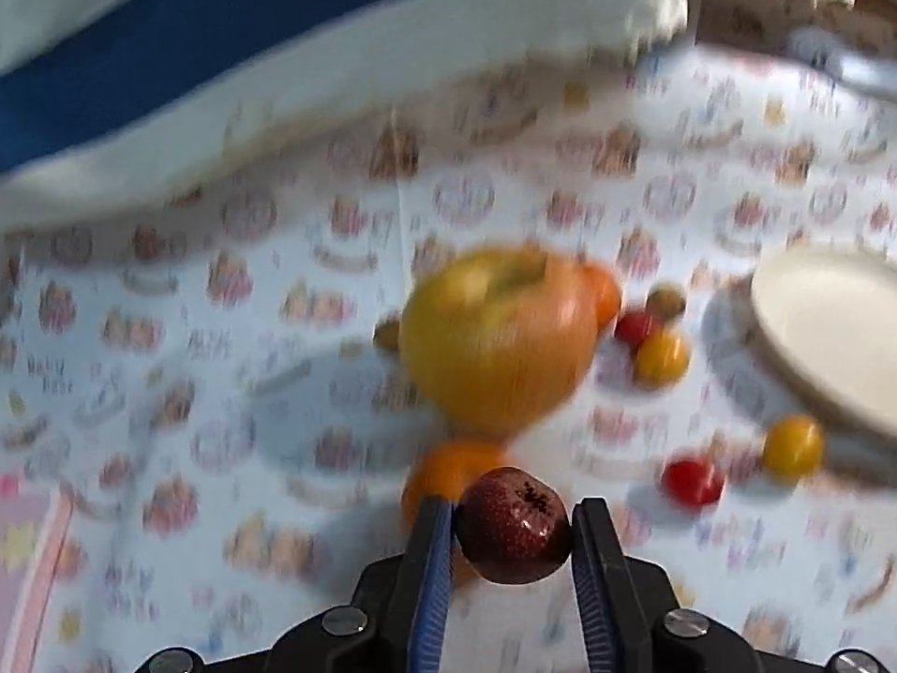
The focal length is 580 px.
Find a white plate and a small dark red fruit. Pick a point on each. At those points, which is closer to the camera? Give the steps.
White plate: at (885, 348), depth: about 30.8 cm
Small dark red fruit: at (515, 526), depth: about 11.3 cm
Comparison: 11.3 < 30.8
Closer to the camera: small dark red fruit
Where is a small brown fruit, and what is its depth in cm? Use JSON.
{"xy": [666, 301], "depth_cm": 32.4}
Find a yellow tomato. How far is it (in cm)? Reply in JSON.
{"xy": [662, 355], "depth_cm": 28.1}
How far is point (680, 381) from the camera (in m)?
0.296
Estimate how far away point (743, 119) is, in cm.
31.4
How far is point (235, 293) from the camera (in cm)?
33.1
